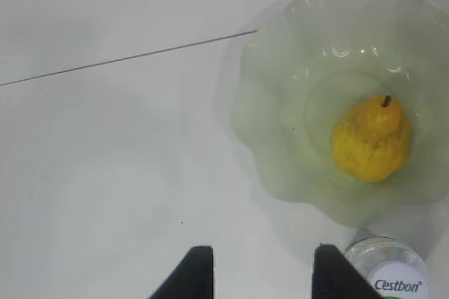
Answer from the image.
I want to touch the bottle cap. How should I move, in my own frame?
A. left by 0.07 metres, then down by 0.07 metres, then forward by 0.10 metres B. right by 0.07 metres, then down by 0.07 metres, then forward by 0.10 metres C. left by 0.07 metres, then up by 0.07 metres, then forward by 0.10 metres D. right by 0.07 metres, then up by 0.07 metres, then forward by 0.10 metres
-> B.
Can you tell me the distance from the gripper's fingers to the plate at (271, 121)?
A. 0.32 metres B. 0.16 metres C. 1.37 metres D. 0.66 metres
-> A.
Is the gap between the fingertips and the pear smaller than 0.1 metres?
A. No B. Yes
-> A.
